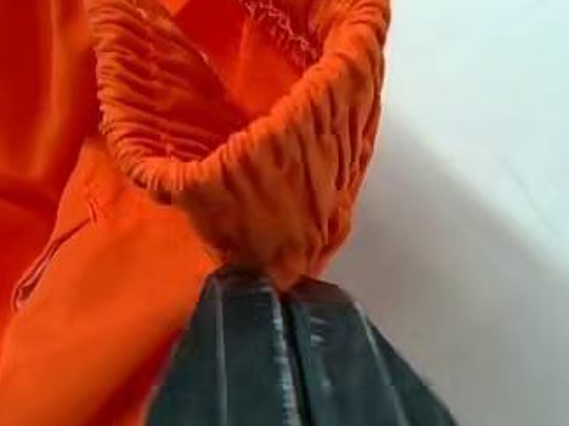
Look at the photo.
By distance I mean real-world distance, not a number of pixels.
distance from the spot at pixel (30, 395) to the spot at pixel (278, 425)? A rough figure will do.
Just about 7 cm.
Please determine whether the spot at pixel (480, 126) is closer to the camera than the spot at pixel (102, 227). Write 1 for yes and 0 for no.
0
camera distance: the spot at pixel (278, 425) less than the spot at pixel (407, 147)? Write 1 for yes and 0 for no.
1
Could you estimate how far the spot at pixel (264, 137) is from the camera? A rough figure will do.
About 7 cm from the camera.
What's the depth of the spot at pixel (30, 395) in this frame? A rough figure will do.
Roughly 11 cm from the viewpoint.
